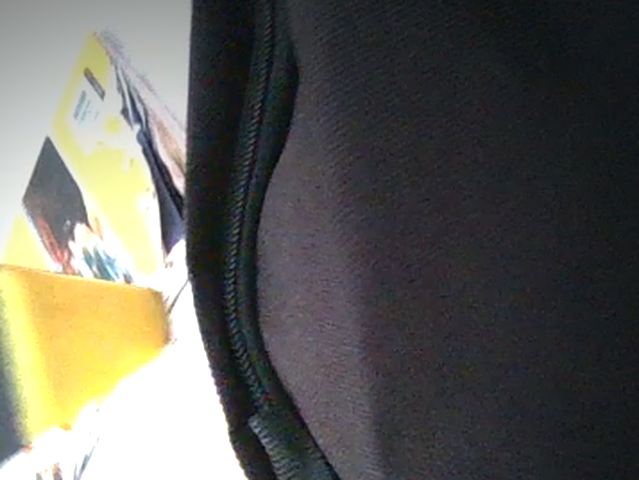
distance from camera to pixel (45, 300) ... 5.5 inches.
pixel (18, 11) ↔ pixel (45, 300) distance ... 15.3 inches.
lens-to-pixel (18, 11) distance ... 18.5 inches.
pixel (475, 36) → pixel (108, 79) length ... 10.2 inches.
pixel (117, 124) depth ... 14.6 inches.
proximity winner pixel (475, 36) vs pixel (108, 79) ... Pixel (475, 36).
